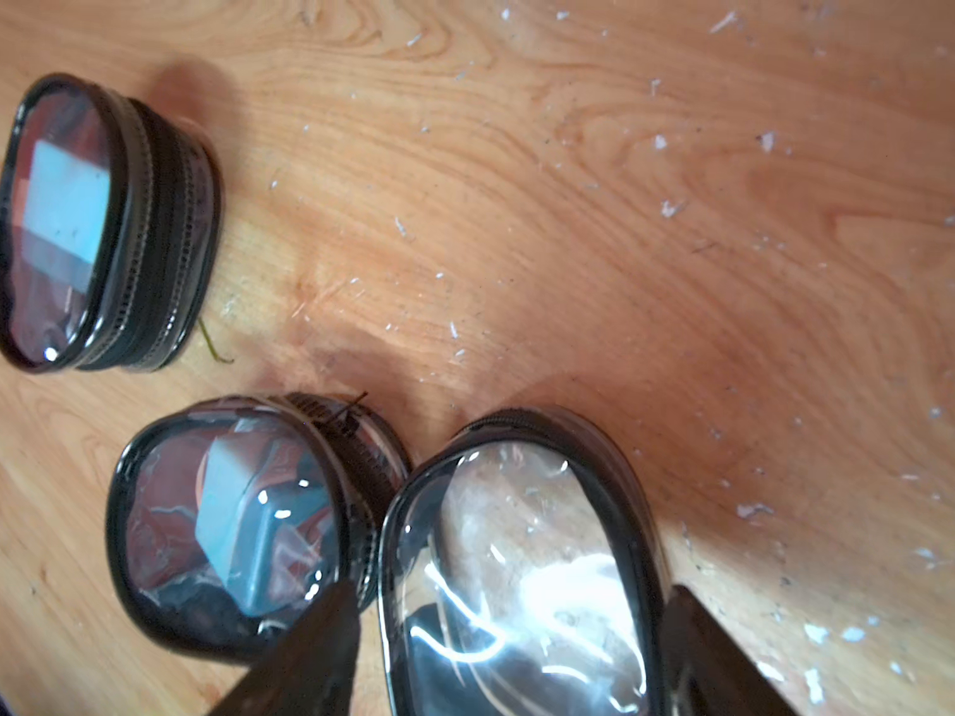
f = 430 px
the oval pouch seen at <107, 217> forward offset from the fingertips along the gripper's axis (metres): 0.088
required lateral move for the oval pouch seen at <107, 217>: left
